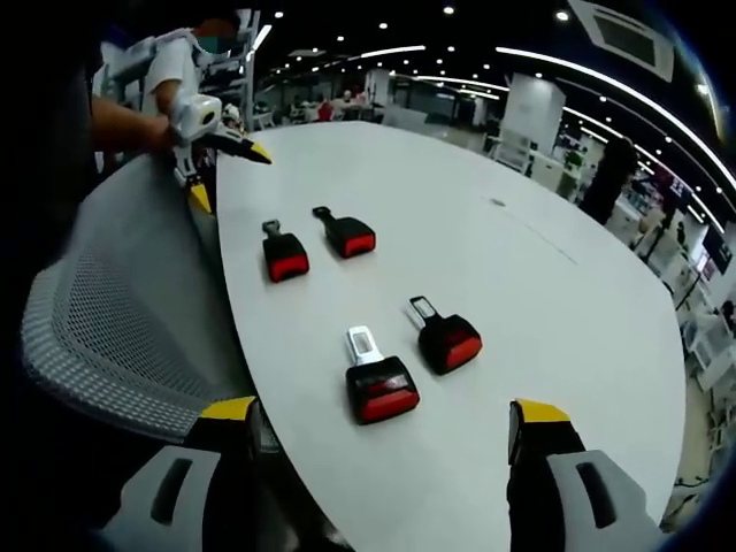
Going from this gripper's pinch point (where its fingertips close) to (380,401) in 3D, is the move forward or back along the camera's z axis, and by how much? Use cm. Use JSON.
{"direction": "forward", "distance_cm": 4.8}

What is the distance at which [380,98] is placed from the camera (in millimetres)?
4541

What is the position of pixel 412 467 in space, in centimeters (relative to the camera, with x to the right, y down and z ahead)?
(3.0, 14.4, 15.0)

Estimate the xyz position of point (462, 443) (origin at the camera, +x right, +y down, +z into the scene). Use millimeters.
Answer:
(75, 135, 165)

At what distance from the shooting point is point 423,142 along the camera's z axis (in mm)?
1086

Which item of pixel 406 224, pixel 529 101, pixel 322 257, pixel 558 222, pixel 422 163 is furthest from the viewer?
pixel 529 101

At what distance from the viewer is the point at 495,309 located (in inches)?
11.01

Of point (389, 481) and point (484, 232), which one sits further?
point (484, 232)

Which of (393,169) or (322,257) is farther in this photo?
(393,169)

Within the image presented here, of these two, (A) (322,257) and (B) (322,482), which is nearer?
(B) (322,482)

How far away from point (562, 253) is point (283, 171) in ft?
2.398

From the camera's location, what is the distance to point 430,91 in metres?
4.157

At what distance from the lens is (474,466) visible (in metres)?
0.149

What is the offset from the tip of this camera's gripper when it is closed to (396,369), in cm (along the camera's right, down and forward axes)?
(1.4, 0.9, 6.8)

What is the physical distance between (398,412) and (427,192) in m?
0.488

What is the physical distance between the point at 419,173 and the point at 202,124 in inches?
22.22

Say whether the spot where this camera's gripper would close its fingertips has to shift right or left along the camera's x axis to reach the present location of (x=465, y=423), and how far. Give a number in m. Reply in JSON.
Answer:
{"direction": "right", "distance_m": 0.076}

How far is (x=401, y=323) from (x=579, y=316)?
294 millimetres

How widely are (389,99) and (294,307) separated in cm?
618.4

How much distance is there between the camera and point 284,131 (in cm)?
119.4

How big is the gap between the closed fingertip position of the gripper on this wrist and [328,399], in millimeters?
85

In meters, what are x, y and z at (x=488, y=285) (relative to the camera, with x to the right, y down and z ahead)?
(0.157, 0.002, 0.312)

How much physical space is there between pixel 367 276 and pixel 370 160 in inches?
21.86

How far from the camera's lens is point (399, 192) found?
0.515 metres

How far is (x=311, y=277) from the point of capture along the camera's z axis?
11.61 inches

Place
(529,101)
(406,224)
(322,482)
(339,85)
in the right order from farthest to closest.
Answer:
1. (339,85)
2. (529,101)
3. (406,224)
4. (322,482)

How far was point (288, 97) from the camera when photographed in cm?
396.8
